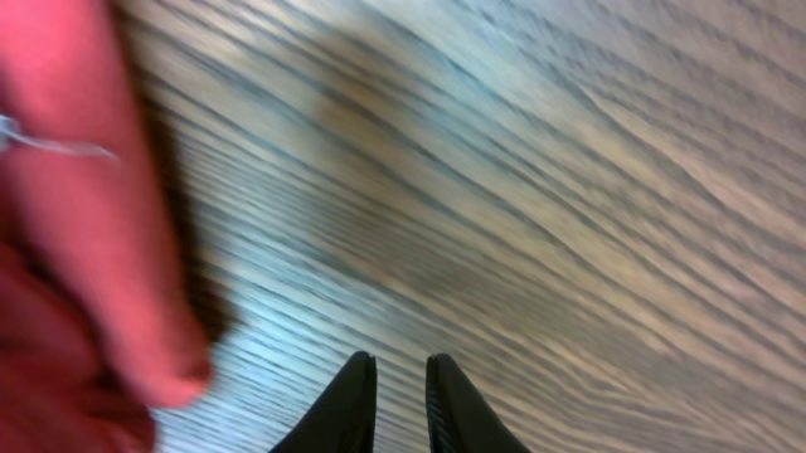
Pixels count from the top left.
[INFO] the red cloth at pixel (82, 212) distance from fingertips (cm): 8
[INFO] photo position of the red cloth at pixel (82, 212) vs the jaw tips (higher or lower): higher
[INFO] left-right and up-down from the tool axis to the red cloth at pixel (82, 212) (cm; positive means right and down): [-7, -3]
